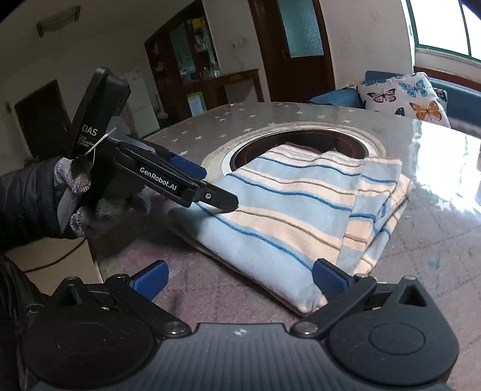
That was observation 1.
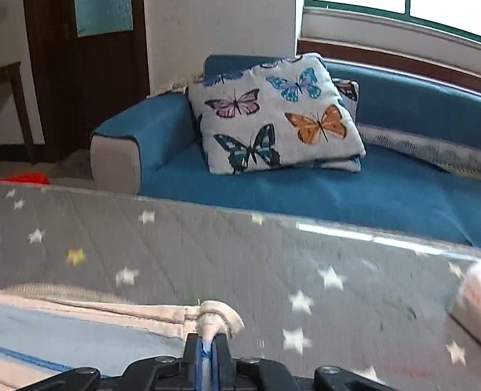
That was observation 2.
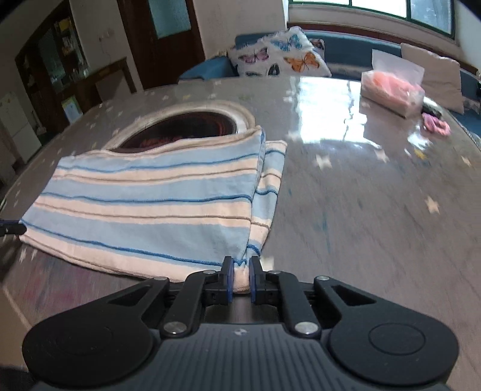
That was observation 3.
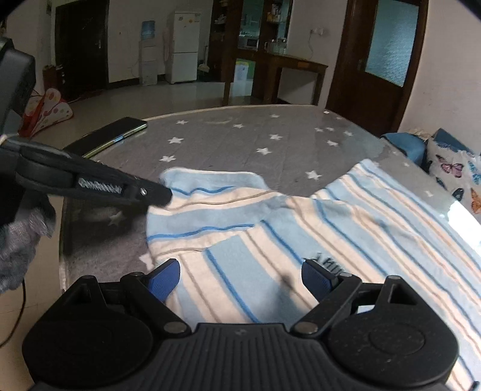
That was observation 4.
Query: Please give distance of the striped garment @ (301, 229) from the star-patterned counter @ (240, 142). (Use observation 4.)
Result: 203 mm
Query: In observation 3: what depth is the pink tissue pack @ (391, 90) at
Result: 307 mm
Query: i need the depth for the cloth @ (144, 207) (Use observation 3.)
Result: 215 mm
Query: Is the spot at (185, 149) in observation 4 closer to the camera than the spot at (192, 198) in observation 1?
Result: no
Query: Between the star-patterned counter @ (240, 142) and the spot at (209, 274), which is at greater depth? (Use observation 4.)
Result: the star-patterned counter @ (240, 142)
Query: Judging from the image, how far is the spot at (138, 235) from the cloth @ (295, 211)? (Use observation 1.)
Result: 190 mm
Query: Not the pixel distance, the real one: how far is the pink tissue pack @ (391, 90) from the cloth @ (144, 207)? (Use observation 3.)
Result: 456 mm
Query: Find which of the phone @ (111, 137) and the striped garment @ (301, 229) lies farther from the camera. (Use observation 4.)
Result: the phone
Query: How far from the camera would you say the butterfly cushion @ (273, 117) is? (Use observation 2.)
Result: 1349 mm
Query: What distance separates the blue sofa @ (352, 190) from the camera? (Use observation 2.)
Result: 1244 mm
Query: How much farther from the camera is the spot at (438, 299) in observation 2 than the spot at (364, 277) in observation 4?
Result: 148 mm
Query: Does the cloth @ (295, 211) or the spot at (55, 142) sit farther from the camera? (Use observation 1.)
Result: the spot at (55, 142)
